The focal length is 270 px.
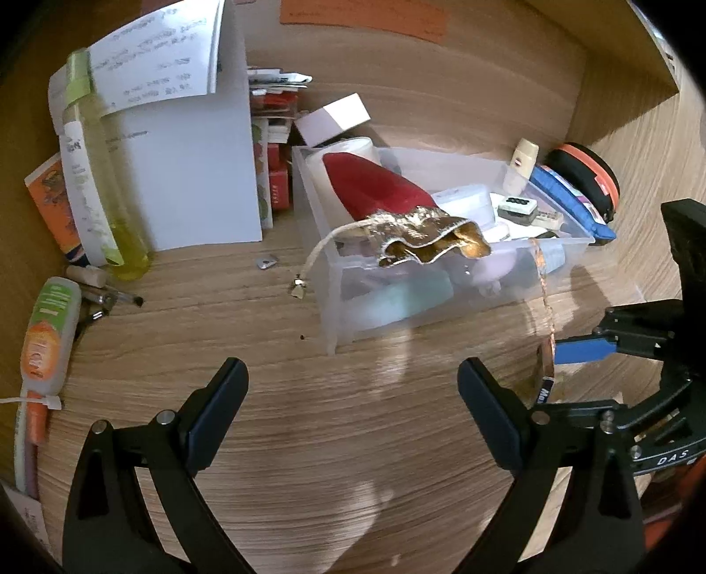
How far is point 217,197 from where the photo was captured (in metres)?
0.203

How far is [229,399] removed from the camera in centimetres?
8.5

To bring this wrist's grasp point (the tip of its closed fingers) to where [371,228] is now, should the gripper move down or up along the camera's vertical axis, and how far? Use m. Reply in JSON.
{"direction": "up", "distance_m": 0.060}

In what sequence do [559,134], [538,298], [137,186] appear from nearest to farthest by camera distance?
1. [137,186]
2. [538,298]
3. [559,134]

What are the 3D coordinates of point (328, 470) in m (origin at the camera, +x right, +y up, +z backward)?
(-0.014, -0.096, -0.121)

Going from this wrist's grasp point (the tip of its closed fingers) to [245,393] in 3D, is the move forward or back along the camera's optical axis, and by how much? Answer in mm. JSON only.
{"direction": "back", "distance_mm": 31}

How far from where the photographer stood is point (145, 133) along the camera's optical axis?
0.474 ft

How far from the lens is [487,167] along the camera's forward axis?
27.8 centimetres

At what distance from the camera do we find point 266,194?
0.235 m

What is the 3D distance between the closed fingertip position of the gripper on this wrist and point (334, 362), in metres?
0.041

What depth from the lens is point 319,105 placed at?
0.277 meters

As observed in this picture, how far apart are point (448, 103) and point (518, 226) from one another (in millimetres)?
226

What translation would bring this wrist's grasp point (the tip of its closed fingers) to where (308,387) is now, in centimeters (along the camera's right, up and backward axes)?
(-2.7, -2.5, -2.3)

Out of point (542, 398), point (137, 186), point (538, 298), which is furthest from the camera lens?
point (538, 298)

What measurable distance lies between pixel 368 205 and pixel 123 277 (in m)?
0.231

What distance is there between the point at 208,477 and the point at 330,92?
1.246 ft

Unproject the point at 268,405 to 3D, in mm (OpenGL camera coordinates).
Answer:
(-50, -69, -142)

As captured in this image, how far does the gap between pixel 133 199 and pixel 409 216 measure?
0.238m

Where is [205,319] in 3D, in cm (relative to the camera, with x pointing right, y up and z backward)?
(-10.9, -2.3, -17.8)

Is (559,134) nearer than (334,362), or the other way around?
(334,362)

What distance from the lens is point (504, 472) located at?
0.119m

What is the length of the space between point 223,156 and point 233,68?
0.073 metres

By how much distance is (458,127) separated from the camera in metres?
0.332

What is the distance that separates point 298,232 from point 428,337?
0.514 ft

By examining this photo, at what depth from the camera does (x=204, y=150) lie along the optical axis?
0.561 feet

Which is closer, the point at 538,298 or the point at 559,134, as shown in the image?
the point at 538,298
